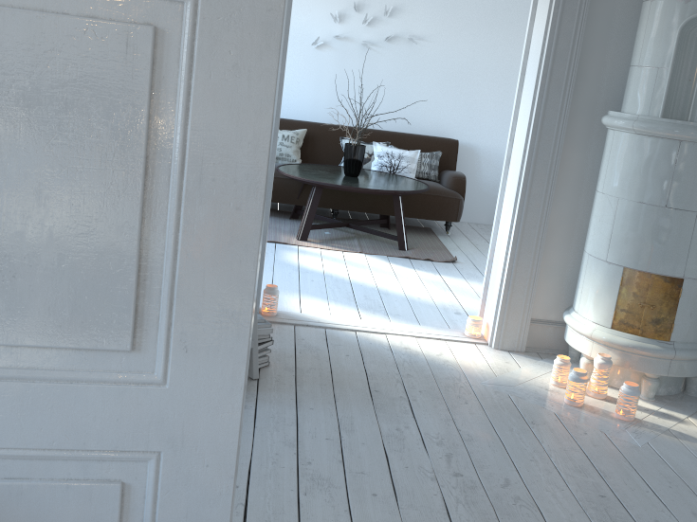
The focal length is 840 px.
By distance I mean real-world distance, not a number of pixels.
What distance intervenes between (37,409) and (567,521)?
6.93ft

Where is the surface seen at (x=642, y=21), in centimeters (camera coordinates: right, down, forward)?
(141, -115, 408)

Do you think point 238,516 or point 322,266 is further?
point 322,266

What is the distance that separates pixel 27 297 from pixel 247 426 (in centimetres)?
211

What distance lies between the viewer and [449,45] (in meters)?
8.18

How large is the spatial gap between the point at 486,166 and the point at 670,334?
4621 millimetres

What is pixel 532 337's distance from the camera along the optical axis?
4.68 meters

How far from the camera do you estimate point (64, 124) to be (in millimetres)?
1188

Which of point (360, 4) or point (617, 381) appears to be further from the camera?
point (360, 4)

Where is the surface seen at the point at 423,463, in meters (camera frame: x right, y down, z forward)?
(0.28, 0.76, 3.16)

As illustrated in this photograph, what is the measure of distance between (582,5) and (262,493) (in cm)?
290

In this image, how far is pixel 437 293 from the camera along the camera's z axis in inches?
223

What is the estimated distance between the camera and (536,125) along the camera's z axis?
4.36 metres

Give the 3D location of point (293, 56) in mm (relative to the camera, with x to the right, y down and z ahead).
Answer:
(-532, -1977, 8105)

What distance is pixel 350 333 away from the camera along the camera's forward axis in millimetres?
4565

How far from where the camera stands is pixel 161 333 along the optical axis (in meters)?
1.30

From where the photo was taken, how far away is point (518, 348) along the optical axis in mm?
4646

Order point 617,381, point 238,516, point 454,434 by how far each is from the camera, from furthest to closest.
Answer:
point 617,381 > point 454,434 > point 238,516

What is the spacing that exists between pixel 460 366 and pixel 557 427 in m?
0.73

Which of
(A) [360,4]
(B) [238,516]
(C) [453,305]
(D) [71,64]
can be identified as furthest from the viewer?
(A) [360,4]

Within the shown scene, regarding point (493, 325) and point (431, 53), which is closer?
point (493, 325)

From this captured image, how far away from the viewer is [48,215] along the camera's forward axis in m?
1.22

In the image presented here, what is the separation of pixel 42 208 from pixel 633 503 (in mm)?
2563
